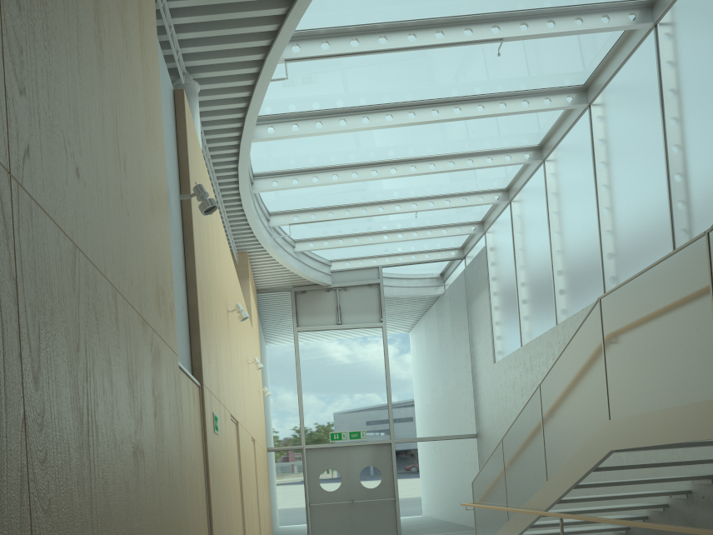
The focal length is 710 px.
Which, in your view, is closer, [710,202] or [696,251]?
[696,251]

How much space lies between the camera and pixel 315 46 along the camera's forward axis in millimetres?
8128

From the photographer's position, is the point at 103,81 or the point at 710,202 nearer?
the point at 103,81

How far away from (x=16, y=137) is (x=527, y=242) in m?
11.3

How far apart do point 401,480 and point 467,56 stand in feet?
30.2

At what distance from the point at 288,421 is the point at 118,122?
12889 millimetres

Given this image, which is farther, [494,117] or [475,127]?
[475,127]

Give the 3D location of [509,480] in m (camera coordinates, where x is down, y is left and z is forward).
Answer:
(2.50, -1.85, 8.21)

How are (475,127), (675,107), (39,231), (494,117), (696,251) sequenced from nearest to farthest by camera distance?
(39,231) < (696,251) < (675,107) < (494,117) < (475,127)

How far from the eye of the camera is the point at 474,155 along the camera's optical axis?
11728 millimetres

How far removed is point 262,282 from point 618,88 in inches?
329

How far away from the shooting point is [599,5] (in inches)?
332

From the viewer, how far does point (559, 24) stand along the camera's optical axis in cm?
844

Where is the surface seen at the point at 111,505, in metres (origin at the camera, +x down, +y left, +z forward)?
(0.73, 0.78, 2.13)

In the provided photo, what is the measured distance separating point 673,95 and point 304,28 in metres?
3.84

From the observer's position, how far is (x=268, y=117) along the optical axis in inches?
380

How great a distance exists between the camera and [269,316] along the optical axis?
52.3 feet

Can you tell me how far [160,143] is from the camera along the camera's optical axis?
4035 millimetres

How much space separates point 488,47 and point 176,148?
4827mm

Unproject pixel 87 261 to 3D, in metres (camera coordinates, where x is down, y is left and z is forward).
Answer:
(-0.01, 0.83, 2.26)

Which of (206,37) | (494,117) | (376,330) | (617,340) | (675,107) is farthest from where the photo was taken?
(376,330)

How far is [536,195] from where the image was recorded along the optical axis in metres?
12.1

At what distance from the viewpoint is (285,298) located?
52.8ft
